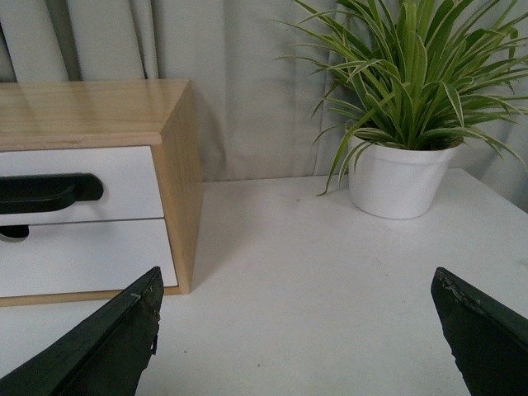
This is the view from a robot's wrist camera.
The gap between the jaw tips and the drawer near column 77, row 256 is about 34.0 centimeters.
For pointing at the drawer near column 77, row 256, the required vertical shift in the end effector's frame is down.
